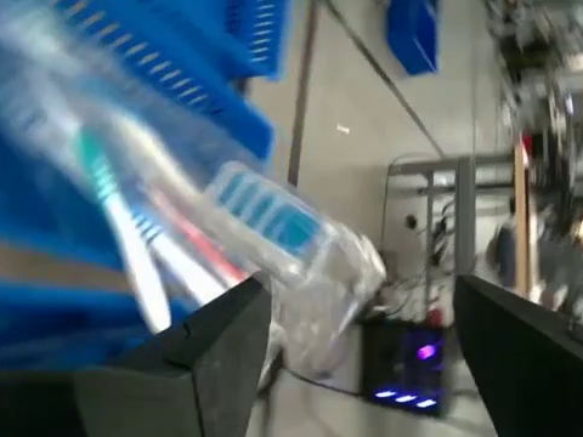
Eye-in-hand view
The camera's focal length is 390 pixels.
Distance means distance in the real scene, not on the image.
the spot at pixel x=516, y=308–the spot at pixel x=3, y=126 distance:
20.5cm
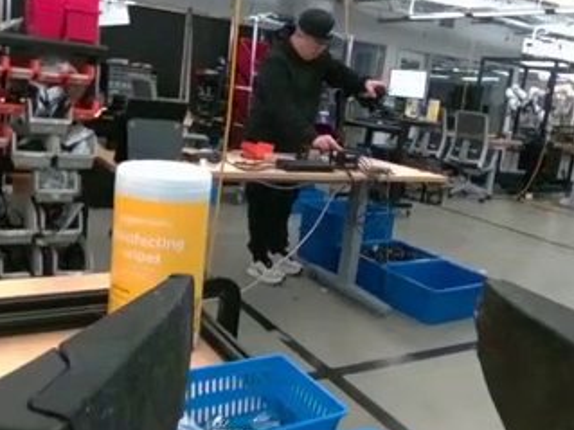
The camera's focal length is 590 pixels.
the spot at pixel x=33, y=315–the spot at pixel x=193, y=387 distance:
26.7cm
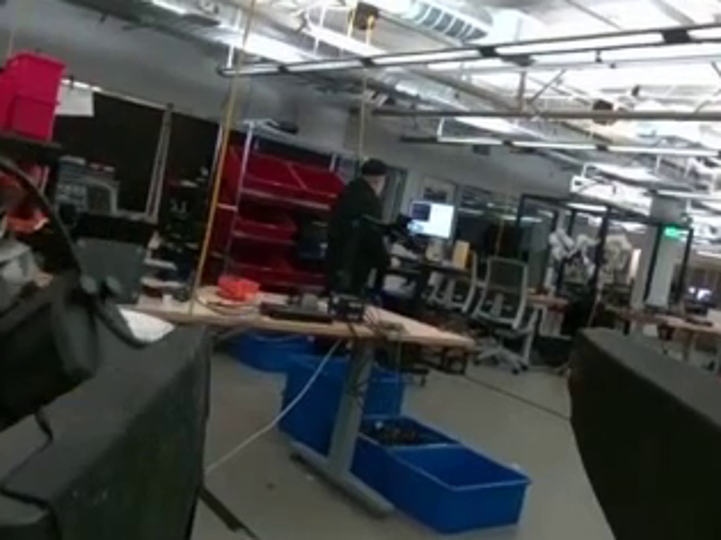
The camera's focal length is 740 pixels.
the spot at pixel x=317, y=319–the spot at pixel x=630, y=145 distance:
351.4cm
